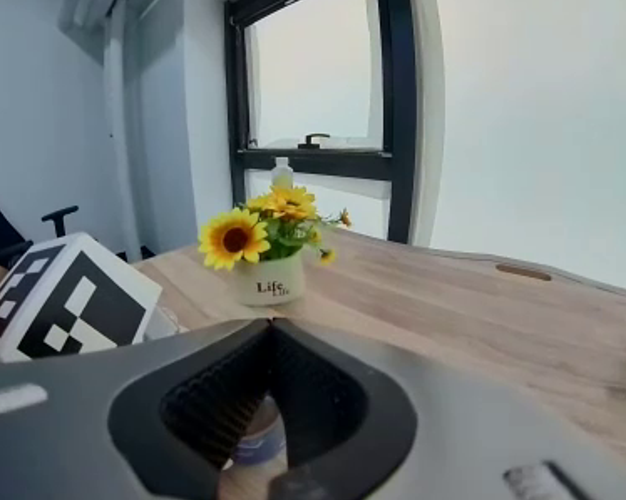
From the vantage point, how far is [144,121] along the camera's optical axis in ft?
4.145

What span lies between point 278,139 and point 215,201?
0.469 metres

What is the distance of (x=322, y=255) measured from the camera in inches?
17.13

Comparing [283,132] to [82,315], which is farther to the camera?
[283,132]

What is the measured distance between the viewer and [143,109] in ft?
4.068

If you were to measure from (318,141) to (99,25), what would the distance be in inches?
70.62

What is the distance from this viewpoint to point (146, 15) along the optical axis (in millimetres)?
919

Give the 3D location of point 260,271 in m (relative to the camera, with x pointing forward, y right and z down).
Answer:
(0.375, -0.077, 0.034)

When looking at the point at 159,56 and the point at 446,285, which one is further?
the point at 159,56

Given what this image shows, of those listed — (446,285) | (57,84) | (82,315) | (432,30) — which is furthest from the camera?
(57,84)

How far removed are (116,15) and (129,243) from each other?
1535mm

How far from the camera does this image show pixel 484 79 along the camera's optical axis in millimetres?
609

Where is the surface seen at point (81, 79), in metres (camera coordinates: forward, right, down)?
(1.028, -1.590, -1.114)

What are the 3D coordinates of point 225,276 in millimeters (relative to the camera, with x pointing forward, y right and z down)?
(468, -165, 55)

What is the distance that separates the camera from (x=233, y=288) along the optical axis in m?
0.397

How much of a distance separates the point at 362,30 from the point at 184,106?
848 mm

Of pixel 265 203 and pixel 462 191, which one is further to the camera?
pixel 462 191

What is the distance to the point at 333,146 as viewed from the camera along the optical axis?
0.996m

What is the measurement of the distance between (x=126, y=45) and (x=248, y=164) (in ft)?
4.052

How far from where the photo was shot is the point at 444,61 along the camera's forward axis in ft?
2.111

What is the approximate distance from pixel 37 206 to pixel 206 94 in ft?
4.711

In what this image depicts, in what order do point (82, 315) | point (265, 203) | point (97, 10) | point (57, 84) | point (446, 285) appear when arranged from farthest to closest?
point (57, 84) > point (97, 10) > point (446, 285) > point (265, 203) > point (82, 315)

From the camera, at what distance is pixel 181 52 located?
2.744ft
